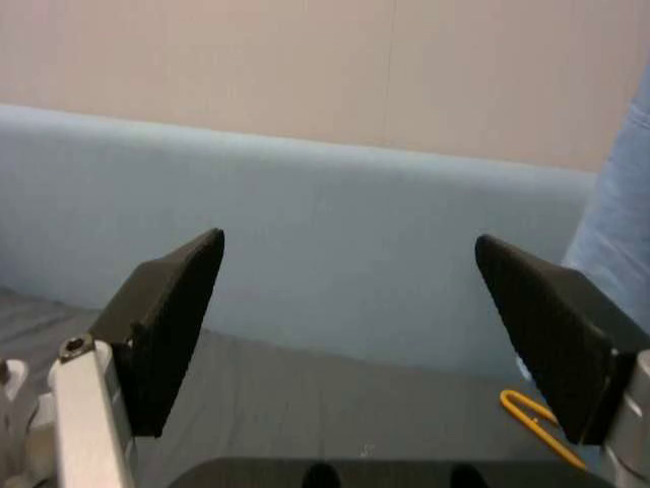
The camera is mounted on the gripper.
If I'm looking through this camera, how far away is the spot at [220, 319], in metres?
0.82 m
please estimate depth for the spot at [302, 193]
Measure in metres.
0.77 m
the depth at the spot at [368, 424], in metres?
0.55 m
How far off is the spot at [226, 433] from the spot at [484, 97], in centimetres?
80 cm
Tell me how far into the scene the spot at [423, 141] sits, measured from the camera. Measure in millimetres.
849 mm
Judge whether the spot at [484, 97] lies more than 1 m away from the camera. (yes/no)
No
